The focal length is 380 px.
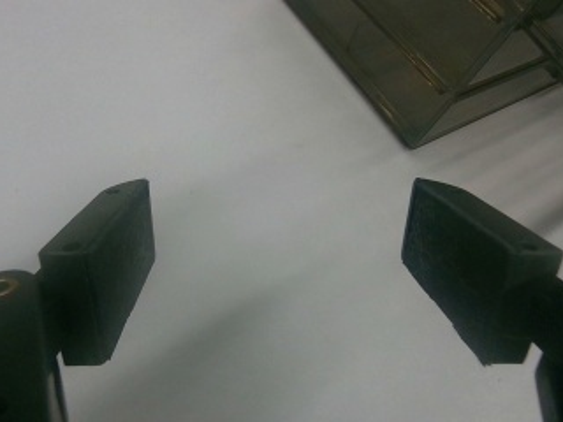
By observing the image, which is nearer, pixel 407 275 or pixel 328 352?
pixel 328 352

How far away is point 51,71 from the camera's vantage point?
0.577 feet

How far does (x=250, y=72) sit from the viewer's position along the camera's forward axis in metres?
0.202

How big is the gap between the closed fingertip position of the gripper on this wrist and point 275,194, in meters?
0.062

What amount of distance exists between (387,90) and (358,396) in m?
0.138

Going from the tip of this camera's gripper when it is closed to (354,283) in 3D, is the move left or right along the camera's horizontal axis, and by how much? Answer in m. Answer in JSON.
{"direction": "right", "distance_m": 0.033}

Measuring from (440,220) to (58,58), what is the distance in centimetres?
18.8

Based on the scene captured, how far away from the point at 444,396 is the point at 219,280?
0.308ft

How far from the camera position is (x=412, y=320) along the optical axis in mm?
156

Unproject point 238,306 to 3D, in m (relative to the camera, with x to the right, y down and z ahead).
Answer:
(-0.016, 0.036, 0.143)

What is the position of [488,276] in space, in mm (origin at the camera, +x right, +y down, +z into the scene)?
(41, 13, 79)

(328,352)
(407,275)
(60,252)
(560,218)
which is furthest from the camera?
(560,218)

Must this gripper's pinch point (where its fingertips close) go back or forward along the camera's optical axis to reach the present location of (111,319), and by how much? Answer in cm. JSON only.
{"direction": "back", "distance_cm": 3.0}

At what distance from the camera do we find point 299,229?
0.539 ft

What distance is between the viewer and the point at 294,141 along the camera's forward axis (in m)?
0.186

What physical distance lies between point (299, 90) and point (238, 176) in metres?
0.065

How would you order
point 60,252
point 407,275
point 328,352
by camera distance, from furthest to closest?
point 407,275, point 328,352, point 60,252

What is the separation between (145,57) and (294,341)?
0.515 ft

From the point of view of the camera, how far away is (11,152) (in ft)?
0.499

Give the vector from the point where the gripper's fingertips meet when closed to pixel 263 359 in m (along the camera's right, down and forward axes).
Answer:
(-0.003, 0.058, 0.029)

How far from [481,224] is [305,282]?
8.3 cm

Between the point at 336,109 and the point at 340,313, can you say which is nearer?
the point at 340,313

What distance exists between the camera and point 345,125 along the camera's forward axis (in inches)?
7.79

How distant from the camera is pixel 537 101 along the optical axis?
236mm

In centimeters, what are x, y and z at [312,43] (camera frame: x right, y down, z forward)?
(1.7, -9.7, 22.2)

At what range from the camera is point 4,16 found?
185 millimetres

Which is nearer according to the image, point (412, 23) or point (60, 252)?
point (60, 252)
